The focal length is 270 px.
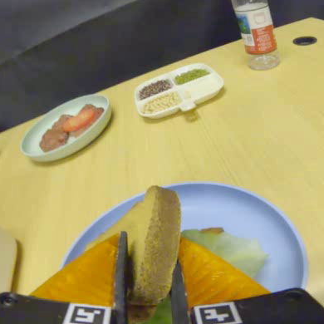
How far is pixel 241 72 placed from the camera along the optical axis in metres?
0.47

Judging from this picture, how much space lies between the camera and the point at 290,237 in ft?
0.59

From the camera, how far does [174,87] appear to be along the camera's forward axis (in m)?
0.49

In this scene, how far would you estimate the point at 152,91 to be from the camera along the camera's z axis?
514 mm

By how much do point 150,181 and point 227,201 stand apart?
4.50 inches

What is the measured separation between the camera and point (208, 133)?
364 mm

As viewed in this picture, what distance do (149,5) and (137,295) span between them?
770 mm

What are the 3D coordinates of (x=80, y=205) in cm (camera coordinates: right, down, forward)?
(-10.3, 6.8, 33.3)

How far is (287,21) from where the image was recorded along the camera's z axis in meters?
0.71

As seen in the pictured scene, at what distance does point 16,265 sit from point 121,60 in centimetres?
66.2

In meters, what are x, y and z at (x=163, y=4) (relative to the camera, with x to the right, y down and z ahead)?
(0.007, -0.503, 0.630)

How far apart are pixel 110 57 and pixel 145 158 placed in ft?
1.61

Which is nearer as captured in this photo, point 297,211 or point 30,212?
point 297,211

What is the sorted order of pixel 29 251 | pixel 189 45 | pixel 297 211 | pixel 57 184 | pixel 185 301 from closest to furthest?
1. pixel 185 301
2. pixel 297 211
3. pixel 29 251
4. pixel 57 184
5. pixel 189 45

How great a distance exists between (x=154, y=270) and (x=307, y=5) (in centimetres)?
98.4

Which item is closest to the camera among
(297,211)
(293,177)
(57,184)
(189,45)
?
(297,211)

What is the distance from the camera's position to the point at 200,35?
2.329 ft

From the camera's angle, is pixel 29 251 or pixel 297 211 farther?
pixel 29 251

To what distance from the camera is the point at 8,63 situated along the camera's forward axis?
0.64 m

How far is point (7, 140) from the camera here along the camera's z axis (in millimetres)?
614

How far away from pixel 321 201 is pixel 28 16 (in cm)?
81.3

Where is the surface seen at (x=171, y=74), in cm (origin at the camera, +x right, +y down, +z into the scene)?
(2.2, -21.4, 54.6)

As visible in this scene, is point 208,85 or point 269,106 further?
point 208,85
